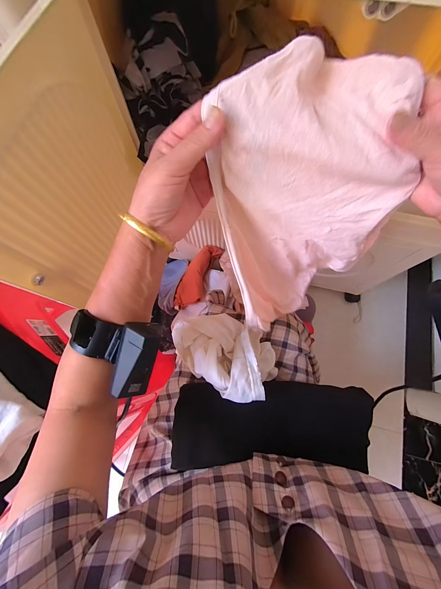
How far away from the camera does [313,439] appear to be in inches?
13.64

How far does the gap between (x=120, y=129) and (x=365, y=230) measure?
0.347m

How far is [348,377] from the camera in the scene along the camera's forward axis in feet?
2.408

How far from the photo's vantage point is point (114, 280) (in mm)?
212

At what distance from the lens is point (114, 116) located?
0.299 m

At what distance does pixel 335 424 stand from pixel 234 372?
185mm

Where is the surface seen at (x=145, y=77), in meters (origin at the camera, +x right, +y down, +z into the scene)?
(-0.099, -0.284, 0.299)

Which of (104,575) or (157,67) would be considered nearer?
(104,575)

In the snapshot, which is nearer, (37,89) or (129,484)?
(37,89)

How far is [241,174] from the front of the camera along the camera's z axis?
213 mm

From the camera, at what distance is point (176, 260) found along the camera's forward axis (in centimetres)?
79.5

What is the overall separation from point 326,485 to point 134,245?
0.901 feet

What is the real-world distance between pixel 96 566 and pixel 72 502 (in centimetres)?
4.1

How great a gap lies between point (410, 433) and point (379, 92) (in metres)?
0.866

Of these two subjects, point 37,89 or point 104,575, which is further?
point 37,89

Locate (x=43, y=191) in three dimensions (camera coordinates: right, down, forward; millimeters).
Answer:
(-179, -104, 230)

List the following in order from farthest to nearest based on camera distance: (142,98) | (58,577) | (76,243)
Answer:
(142,98), (76,243), (58,577)

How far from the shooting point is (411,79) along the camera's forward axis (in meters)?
0.169

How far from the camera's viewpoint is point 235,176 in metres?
0.216

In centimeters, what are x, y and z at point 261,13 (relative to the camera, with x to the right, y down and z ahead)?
(7.0, -47.4, 38.3)

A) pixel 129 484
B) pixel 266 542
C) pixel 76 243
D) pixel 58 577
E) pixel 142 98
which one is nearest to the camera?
pixel 58 577

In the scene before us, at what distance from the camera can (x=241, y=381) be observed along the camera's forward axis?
0.957 ft

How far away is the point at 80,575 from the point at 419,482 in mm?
882
